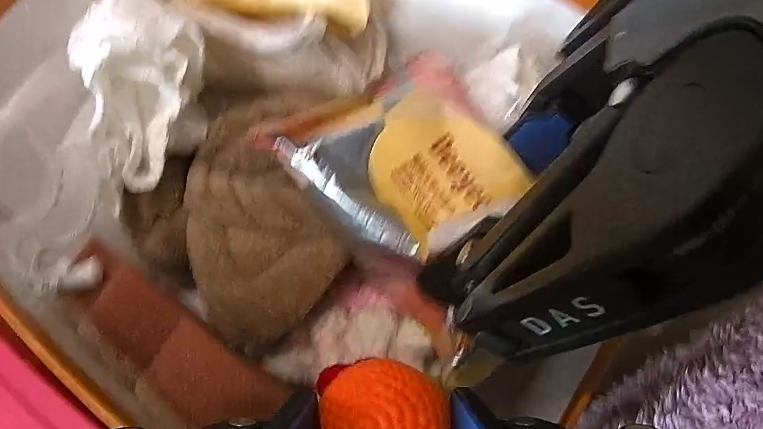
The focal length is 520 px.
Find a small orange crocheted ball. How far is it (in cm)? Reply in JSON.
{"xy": [381, 414], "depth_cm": 12.5}
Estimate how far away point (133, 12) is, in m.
0.146
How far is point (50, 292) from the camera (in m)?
0.149
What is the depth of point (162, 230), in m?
0.169
